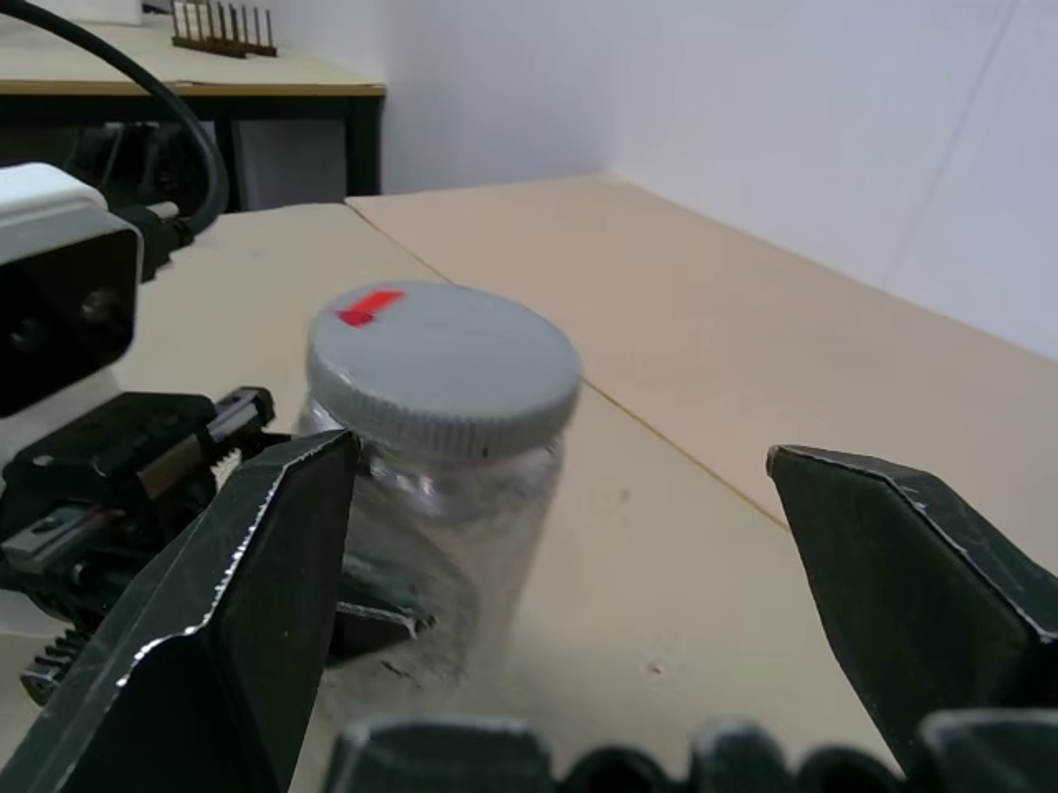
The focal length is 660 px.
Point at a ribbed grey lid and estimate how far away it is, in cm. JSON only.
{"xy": [435, 370], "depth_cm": 11.8}
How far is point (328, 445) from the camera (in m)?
0.088
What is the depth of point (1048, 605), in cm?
5.8
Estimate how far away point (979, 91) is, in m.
0.533
